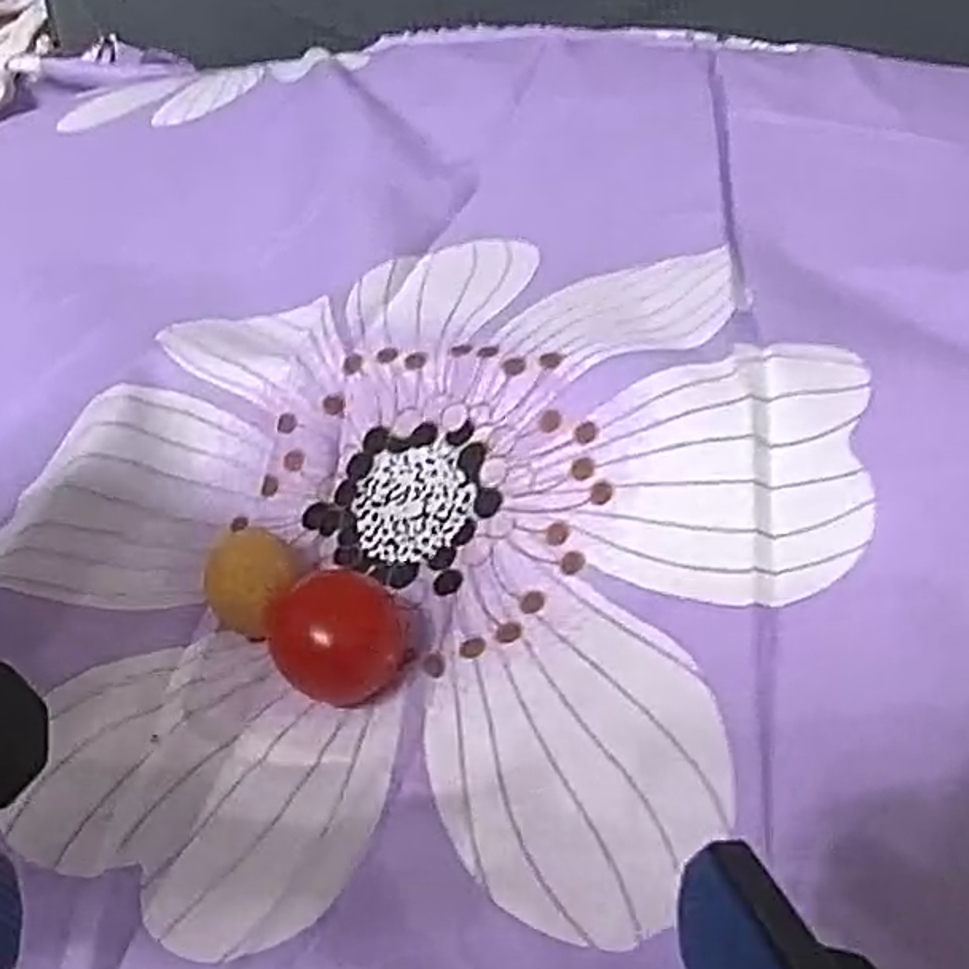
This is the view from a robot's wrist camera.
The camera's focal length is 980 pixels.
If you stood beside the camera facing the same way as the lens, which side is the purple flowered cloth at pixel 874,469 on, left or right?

Right.

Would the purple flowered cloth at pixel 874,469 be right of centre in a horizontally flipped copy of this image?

No.

